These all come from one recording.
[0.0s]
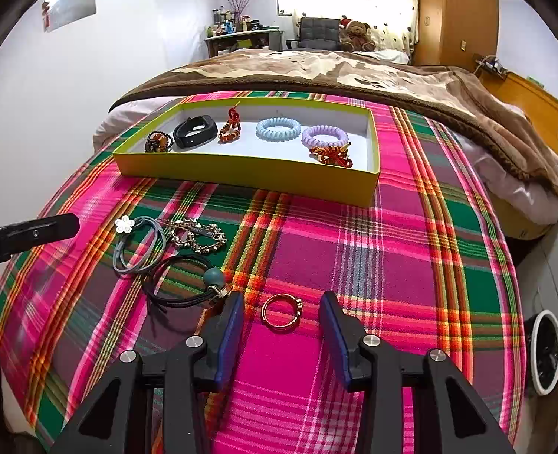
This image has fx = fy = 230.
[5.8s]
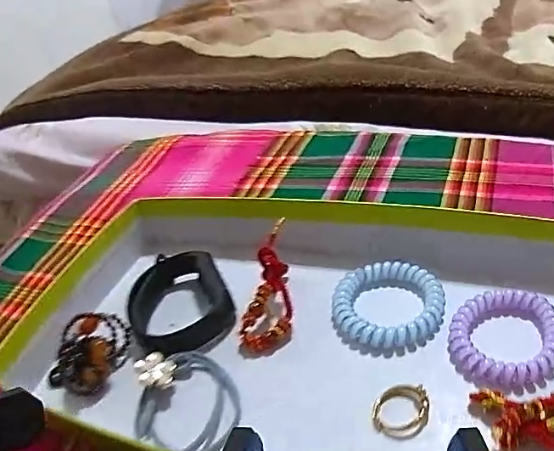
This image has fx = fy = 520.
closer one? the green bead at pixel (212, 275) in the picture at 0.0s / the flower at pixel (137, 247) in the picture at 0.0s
green bead
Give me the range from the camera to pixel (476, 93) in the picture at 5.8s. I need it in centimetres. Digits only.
47.0
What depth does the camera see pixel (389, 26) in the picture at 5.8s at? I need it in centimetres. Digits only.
84.3
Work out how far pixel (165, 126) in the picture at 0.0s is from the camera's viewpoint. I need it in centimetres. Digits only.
28.0
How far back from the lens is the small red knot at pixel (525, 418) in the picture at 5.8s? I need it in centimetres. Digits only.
15.8
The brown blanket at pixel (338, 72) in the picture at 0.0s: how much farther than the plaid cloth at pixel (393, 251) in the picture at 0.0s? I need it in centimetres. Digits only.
68.6
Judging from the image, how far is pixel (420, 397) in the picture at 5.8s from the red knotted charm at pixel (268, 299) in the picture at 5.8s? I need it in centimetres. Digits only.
9.2
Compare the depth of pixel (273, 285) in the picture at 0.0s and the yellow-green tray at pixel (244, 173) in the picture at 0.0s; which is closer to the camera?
pixel (273, 285) in the picture at 0.0s
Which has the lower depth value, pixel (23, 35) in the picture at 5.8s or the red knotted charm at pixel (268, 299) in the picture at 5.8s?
red knotted charm at pixel (268, 299) in the picture at 5.8s
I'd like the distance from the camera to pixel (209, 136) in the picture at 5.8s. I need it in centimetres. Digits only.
45.1
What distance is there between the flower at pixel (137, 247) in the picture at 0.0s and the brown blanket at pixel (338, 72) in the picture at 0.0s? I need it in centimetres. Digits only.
104.4
